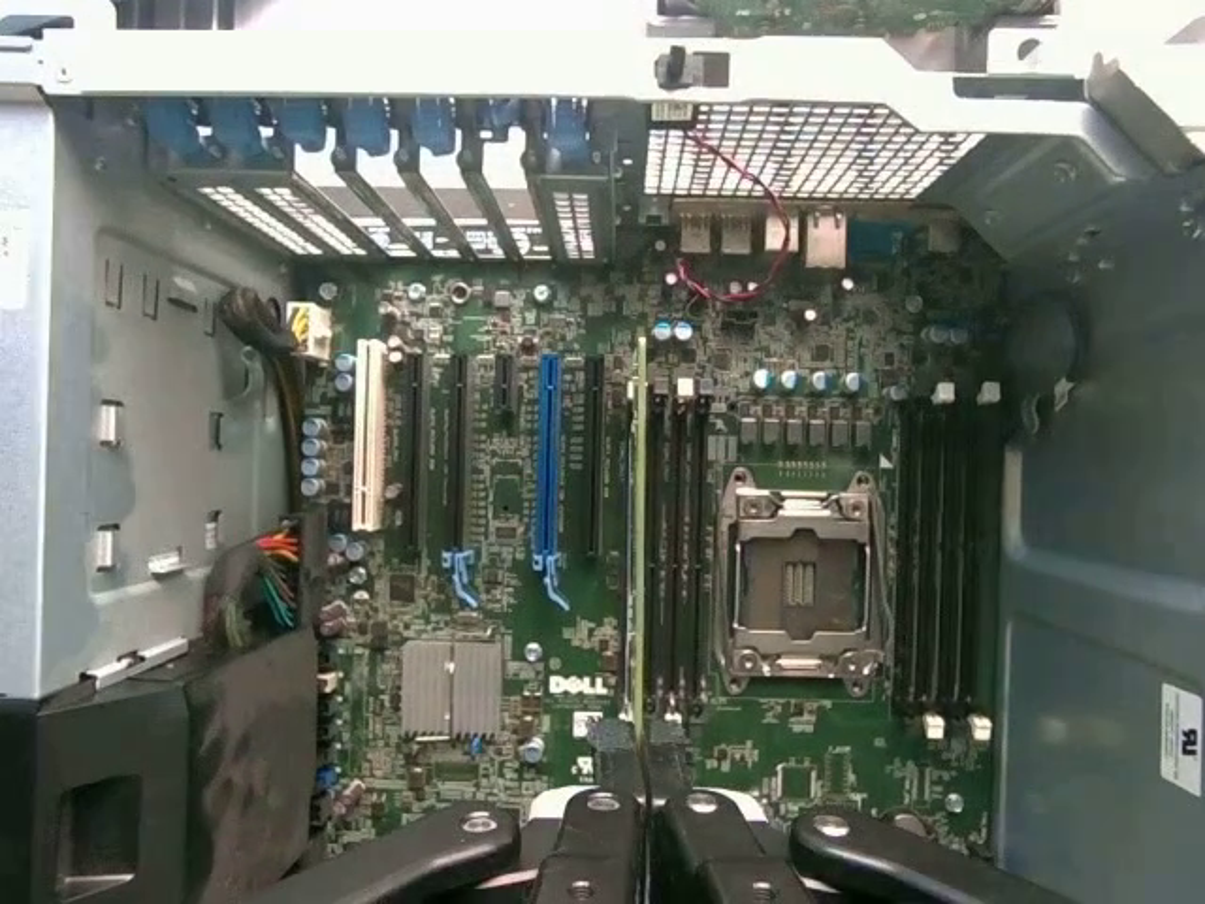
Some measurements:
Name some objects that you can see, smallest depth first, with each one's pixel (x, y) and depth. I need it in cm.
black cable bundle: [255, 321]; 28.4 cm
green circuit board: [462, 678]; 33.6 cm

